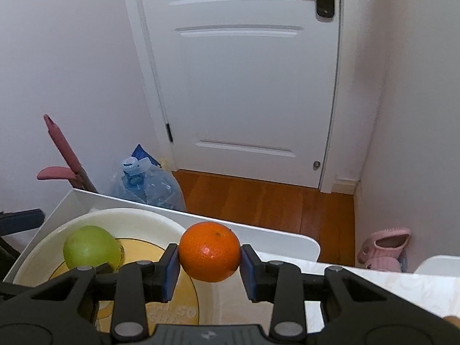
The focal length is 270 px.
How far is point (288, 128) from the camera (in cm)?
110.8
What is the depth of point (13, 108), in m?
0.578
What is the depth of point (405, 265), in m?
0.505
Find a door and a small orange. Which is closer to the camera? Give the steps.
Door: pixel (251, 71), depth ≈ 98.4 cm
Small orange: pixel (209, 250), depth ≈ 12.8 cm
Compare the depths: 12.8 < 98.4
Answer: small orange
